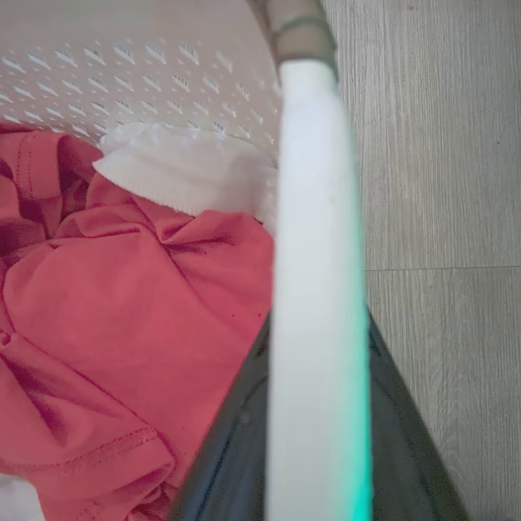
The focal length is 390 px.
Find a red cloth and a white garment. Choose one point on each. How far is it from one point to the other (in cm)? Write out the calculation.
Red cloth: at (69, 300), depth ≈ 16.6 cm
White garment: at (197, 169), depth ≈ 18.0 cm
Gap across the image ≈ 7.7 cm
Depth gap = 18.0 − 16.6 = 1.4 cm
Straight-line distance = √(gap across the image² + depth gap²) = √(7.7² + 1.4²) = 7.8 cm
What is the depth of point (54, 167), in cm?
19.6
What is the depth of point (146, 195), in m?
0.177
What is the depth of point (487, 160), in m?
0.355
